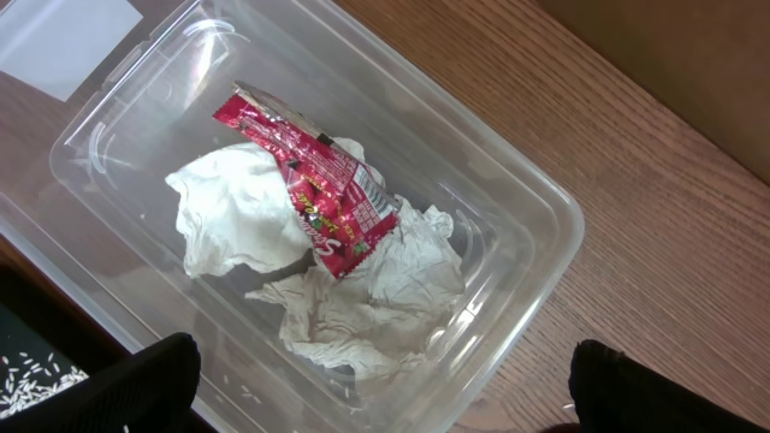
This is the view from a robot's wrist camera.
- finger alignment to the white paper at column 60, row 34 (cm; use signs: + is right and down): -20.2, -6.9
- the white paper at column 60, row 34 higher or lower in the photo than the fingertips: higher
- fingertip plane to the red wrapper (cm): 15.3
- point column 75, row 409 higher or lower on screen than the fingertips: lower
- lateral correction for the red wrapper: left
